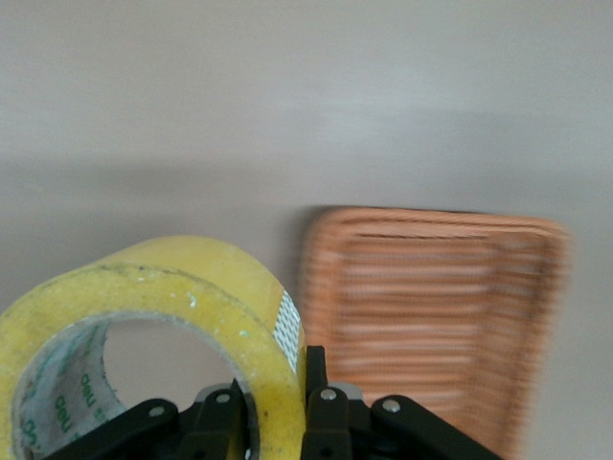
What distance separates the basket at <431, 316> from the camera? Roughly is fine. 0.40 meters.
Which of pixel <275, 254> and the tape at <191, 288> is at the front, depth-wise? The tape at <191, 288>.
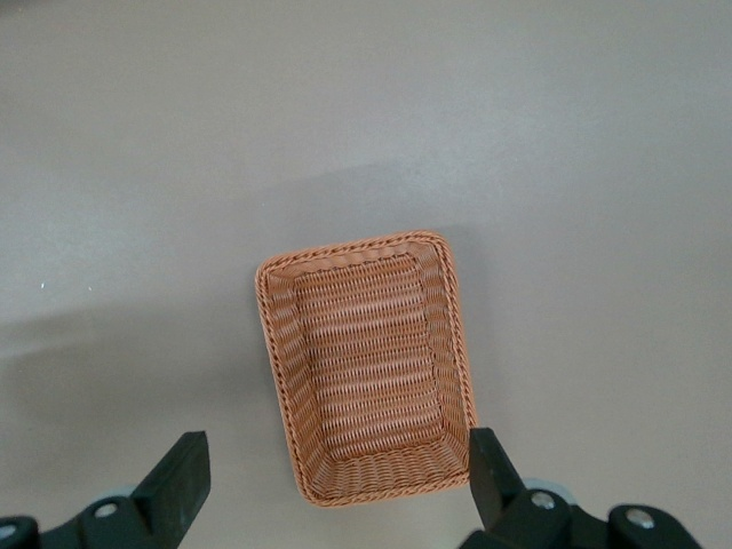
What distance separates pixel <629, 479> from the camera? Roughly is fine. 0.63 meters.
